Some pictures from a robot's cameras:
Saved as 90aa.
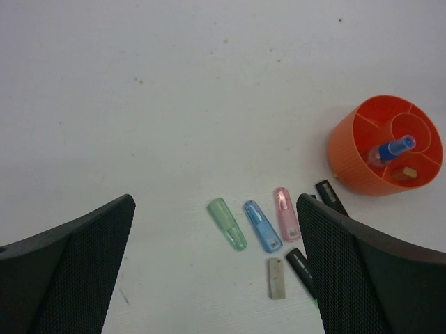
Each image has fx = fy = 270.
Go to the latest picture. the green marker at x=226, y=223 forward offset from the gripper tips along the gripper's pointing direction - 12.9 centimetres
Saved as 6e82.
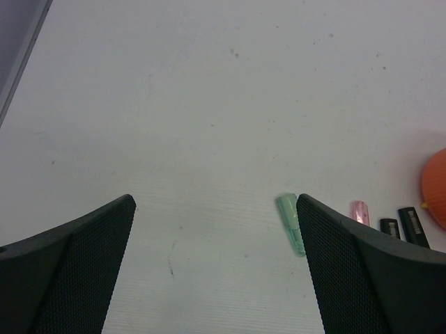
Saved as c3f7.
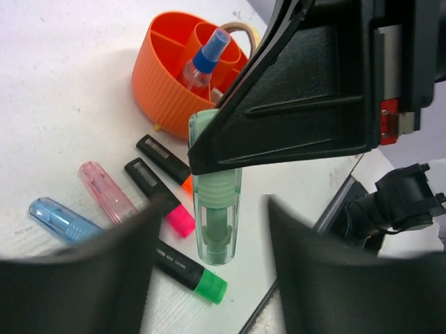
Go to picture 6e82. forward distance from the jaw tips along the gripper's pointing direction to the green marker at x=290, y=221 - 10.9 centimetres
